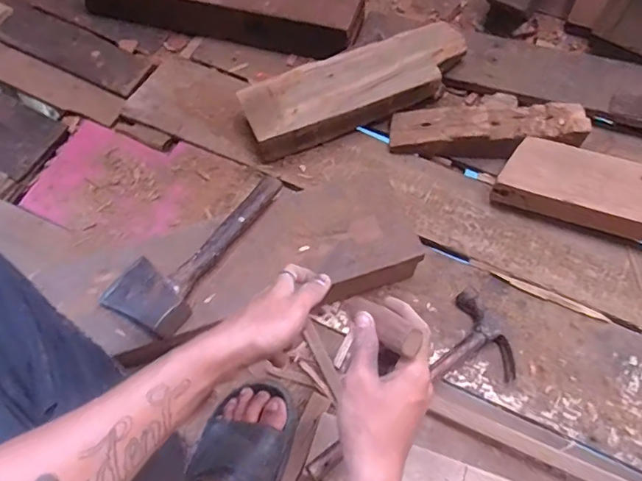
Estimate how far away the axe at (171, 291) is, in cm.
64.5
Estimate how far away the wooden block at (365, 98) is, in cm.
80.1
